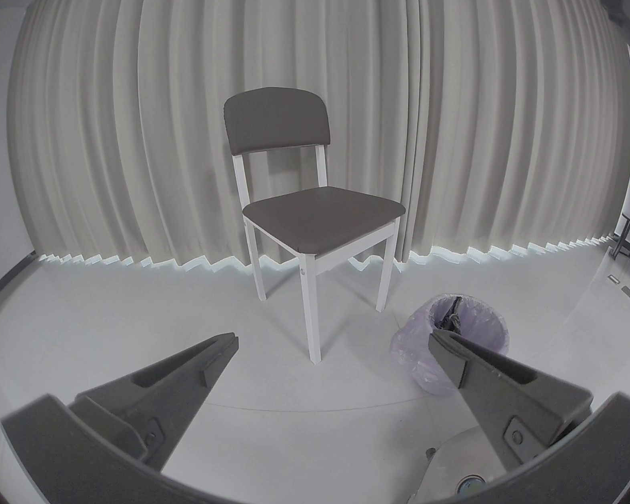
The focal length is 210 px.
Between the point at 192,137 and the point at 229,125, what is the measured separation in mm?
399

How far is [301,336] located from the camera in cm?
74.2

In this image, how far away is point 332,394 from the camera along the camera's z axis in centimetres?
54.8

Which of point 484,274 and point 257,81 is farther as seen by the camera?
point 484,274

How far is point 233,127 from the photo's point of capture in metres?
0.53

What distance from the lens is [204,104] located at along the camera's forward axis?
71.8cm

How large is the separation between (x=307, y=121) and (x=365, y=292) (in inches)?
29.31

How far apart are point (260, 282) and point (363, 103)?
855 millimetres

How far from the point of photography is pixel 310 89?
0.67 meters

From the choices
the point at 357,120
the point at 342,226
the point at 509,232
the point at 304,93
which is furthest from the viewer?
the point at 509,232

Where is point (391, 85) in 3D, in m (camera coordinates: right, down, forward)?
(0.308, -0.673, 0.648)

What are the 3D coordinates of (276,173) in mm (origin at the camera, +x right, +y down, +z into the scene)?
(-175, -345, 869)

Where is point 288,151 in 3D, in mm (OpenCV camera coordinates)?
(-122, -442, 844)

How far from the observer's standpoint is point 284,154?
2.777ft

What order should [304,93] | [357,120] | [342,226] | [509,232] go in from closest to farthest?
1. [342,226]
2. [304,93]
3. [357,120]
4. [509,232]

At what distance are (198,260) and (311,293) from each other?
3.220 feet

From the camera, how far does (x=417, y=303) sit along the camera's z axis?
0.83 meters

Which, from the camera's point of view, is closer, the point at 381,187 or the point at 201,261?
the point at 381,187

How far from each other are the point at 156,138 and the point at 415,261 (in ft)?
4.81

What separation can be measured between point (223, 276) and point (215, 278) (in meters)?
0.05

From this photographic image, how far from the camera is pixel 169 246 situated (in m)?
1.07

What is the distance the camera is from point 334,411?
50.6cm

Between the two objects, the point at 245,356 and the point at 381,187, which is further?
the point at 381,187
